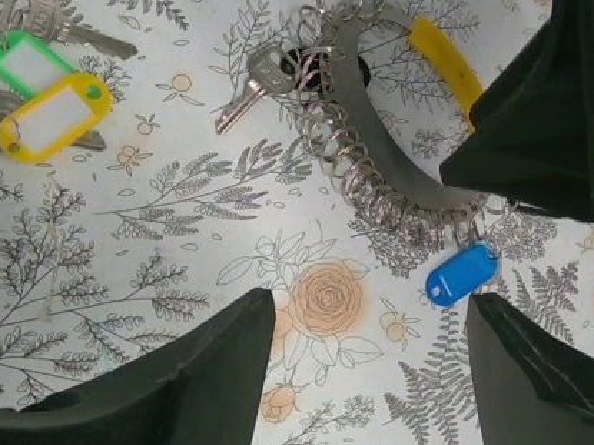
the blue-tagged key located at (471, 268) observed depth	32 cm
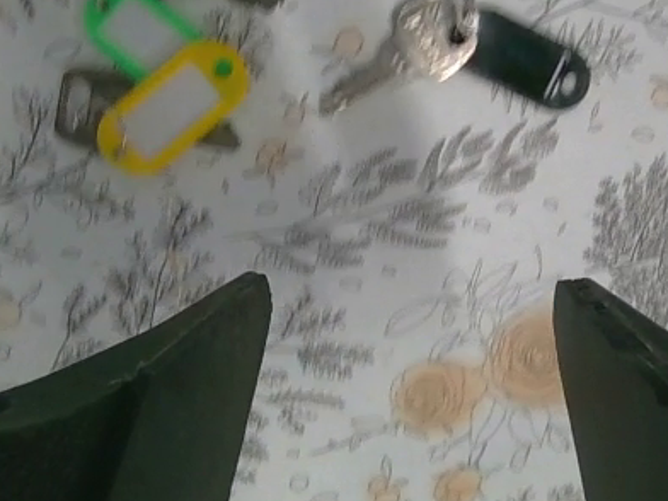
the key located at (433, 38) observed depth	21 cm
